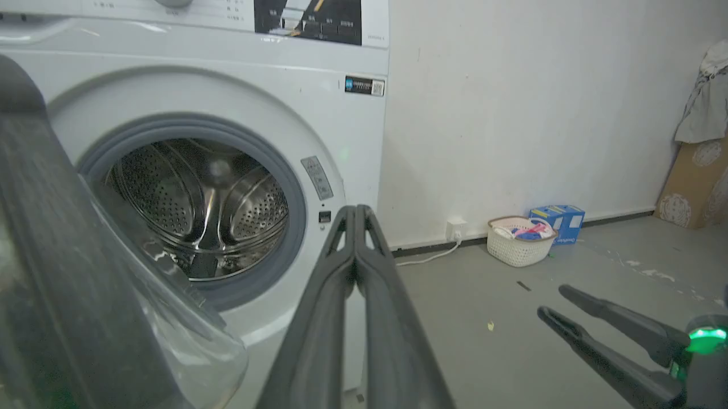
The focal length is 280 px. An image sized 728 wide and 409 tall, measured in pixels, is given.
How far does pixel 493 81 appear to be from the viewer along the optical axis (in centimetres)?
111.9

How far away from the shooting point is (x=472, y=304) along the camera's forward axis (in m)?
1.032

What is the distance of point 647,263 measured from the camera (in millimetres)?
1341

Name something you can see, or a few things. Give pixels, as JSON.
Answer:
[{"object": "door", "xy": [51, 256]}]

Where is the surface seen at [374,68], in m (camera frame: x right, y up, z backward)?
(0.016, 0.210, -0.424)

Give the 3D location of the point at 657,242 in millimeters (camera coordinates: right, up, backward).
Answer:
(1691, -219, -1547)

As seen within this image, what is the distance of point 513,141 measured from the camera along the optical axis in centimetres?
126.9

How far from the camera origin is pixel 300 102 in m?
0.404

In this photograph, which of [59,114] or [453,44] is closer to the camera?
[59,114]

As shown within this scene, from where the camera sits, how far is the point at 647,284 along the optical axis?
117.2 cm

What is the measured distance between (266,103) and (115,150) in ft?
0.680

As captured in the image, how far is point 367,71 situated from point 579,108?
140.6 centimetres

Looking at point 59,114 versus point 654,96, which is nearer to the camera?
point 59,114

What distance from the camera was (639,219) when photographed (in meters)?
1.846

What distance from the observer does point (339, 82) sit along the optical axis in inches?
16.30

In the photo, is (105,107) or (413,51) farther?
(413,51)

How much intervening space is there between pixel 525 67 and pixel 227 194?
48.79 inches

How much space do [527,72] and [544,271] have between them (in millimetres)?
872
